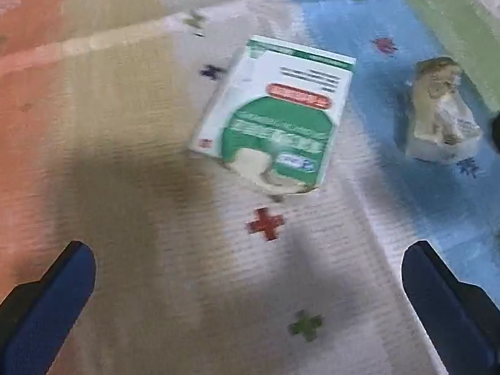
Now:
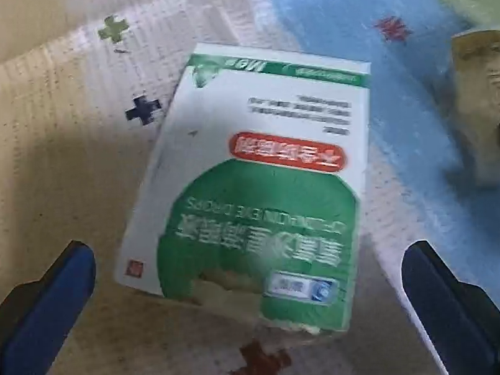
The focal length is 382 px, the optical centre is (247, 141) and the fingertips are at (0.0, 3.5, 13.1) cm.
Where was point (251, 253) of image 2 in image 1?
[272, 141]
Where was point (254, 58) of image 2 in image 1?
[287, 46]
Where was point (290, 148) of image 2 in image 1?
[301, 94]
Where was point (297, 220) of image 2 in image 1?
[299, 129]
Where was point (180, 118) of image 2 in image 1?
[239, 73]
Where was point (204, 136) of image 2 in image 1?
[252, 84]
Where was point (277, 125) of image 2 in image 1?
[295, 82]
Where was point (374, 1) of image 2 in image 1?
[377, 25]
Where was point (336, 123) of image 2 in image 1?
[329, 86]
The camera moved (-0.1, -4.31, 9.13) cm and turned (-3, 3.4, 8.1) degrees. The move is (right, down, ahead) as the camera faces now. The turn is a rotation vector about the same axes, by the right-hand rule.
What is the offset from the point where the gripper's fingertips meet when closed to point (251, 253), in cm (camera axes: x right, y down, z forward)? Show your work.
In image 1: (272, 141)
Lens distortion: small
Corrected for the turn = (272, 141) rotated by (3, -3.4, -8.1) degrees = (248, 119)
Disparity in y = 119 - 253 = -134 px
Pixels from centre = 119 - 141 = -22 px
Depth = (focal length * move down - pixels from centre * move ahead) / disparity = (382 * (-4.31) - (-22) * 9.13) / (-134) = (-1646.42 - (-200.86)) / (-134) = -1445.56 / (-134) = 10.8 cm
Right of the camera = (x - centre x) * depth / focal length = (251 - 247) * 10.8 / 382 = 0.1 cm
Down from the camera = (y - centre y) * depth / focal length = (253 - 141) * 10.8 / 382 = 3.2 cm
From the fingertips = (right, down, depth) - fingertips = (0.1, 3.2, 10.8) - (0.0, 3.5, 13.1) = (0.1, -0.3, -2.3) cm
Between the fingers? yes
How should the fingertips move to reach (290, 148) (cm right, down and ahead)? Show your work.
In image 1: (301, 94)
Lens distortion: small
Corrected for the turn = (301, 94) rotated by (3, -3.4, -8.1) degrees = (270, 68)
Disparity in y = 68 - 148 = -80 px
Pixels from centre = 68 - 141 = -73 px
Depth = (focal length * move down - pixels from centre * move ahead) / disparity = (382 * (-4.31) - (-73) * 9.13) / (-80) = (-1646.42 - (-666.49)) / (-80) = -979.93 / (-80) = 12.2 cm
Right of the camera = (x - centre x) * depth / focal length = (290 - 247) * 12.2 / 382 = 1.4 cm
Down from the camera = (y - centre y) * depth / focal length = (148 - 141) * 12.2 / 382 = 0.2 cm
From the fingertips = (right, down, depth) - fingertips = (1.4, 0.2, 12.2) - (0.0, 3.5, 13.1) = (1.4, -3.3, -0.9) cm
Between the fingers? no
